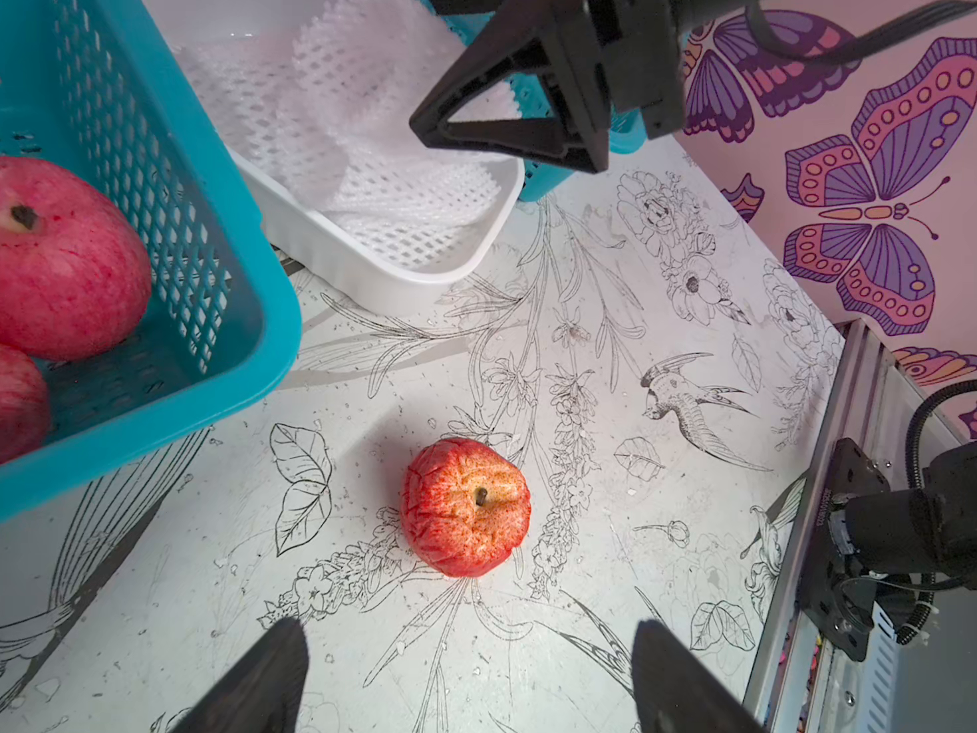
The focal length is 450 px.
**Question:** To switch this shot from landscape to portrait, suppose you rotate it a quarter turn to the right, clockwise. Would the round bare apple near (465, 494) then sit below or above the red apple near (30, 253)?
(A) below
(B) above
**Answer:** (A) below

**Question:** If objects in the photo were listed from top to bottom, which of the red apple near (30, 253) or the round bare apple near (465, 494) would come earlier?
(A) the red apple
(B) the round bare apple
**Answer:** (A) the red apple

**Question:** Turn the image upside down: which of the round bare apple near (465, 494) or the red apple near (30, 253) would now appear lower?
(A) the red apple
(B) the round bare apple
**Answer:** (A) the red apple

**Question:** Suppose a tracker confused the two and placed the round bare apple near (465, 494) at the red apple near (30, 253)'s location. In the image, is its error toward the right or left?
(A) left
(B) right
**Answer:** (A) left

